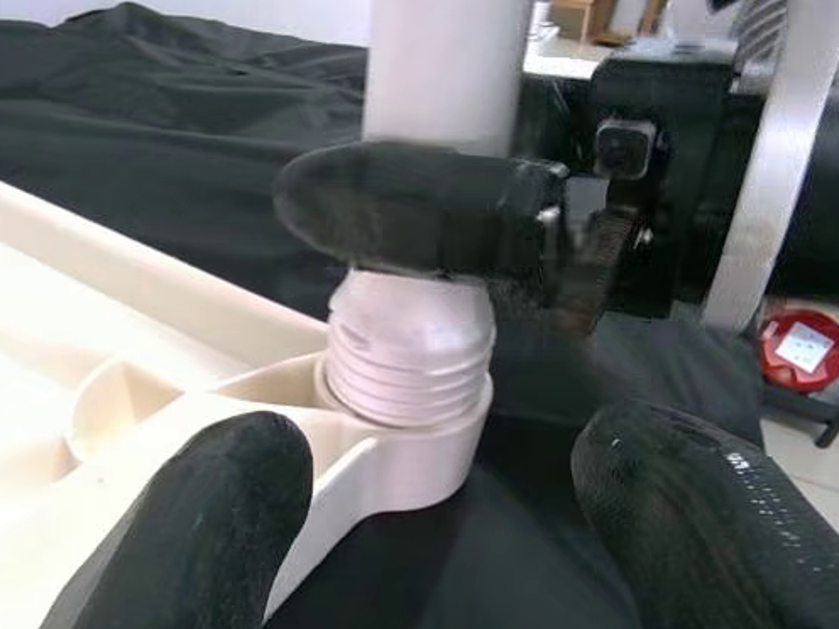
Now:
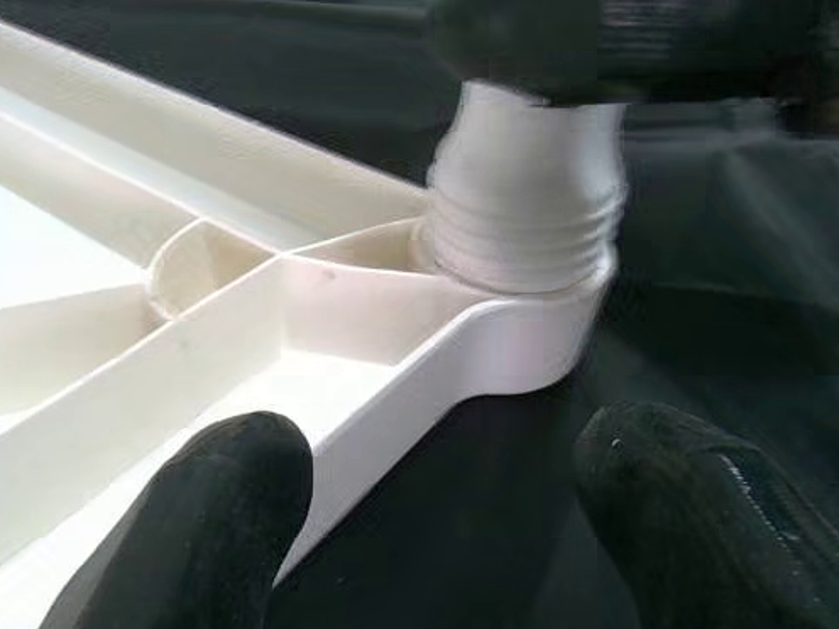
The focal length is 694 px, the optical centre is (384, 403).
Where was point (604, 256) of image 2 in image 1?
[483, 387]
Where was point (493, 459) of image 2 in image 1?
[389, 568]
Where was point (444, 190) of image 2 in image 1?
[340, 331]
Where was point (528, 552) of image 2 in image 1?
out of view
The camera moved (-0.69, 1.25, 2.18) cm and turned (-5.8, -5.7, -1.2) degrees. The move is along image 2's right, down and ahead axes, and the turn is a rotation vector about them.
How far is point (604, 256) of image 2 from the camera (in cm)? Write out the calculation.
Match in image 1: (483, 387)
Lens distortion: small
With the camera's turn undone = (483, 387) rotated by (5.8, 5.7, 1.2) degrees = (557, 318)
Disparity in y = 318 − 256 = 62 px
Pixels from centre = 318 − 403 = -85 px
Depth = (focal length × move down − pixels from centre × move ahead) / disparity = (694 × 1.25 − (-85) × 2.18) / 62 = (867.5 − (-185.3)) / 62 = 1052.8 / 62 = 17.0 cm
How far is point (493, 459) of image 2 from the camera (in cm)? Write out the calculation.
Match in image 1: (389, 568)
Lens distortion: small
With the camera's turn undone = (389, 568) rotated by (5.8, 5.7, 1.2) degrees = (455, 497)
Disparity in x = 455 − 493 = -38 px
Pixels from centre = 455 − 384 = 71 px
Depth = (focal length × move right − pixels from centre × move ahead) / disparity = (694 × (-0.69) − 71 × 2.18) / (-38) = (-478.86 − 154.78) / (-38) = -633.64 / (-38) = 16.7 cm
